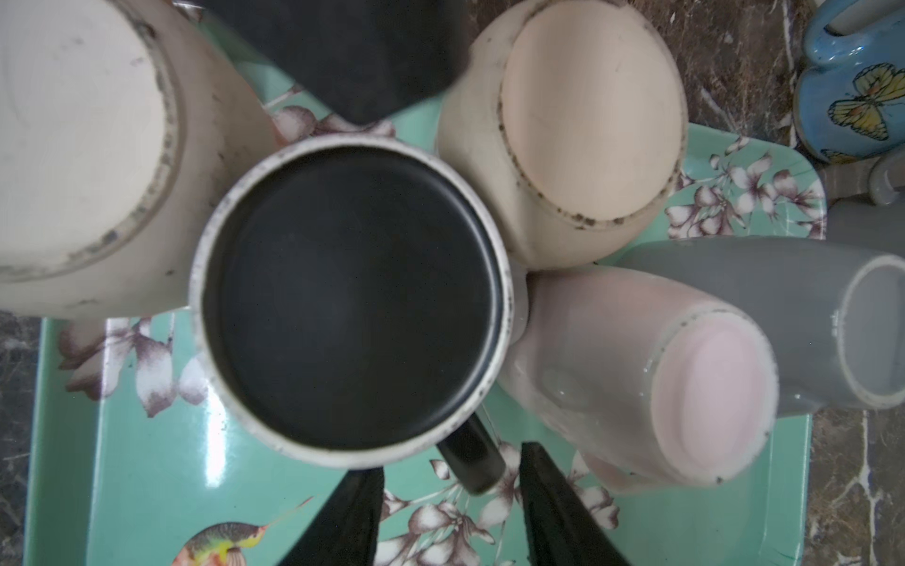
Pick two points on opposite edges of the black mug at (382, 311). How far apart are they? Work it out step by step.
Physical span ≈ 7.8 cm
Edge pixels: (189, 301), (511, 318)
Apparent span = sqrt((511 - 189)^2 + (318 - 301)^2) = 322 px
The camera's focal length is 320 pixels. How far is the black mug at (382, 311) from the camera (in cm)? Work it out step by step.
Distance from the camera = focal length * physical span / apparent span = 320 * 7.8 / 322 = 7.8 cm
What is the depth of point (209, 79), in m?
0.08
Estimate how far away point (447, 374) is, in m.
0.09
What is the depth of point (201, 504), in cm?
15.8
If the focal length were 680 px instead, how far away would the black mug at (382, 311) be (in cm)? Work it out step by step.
Distance from the camera = focal length * physical span / apparent span = 680 * 7.8 / 322 = 16.5 cm
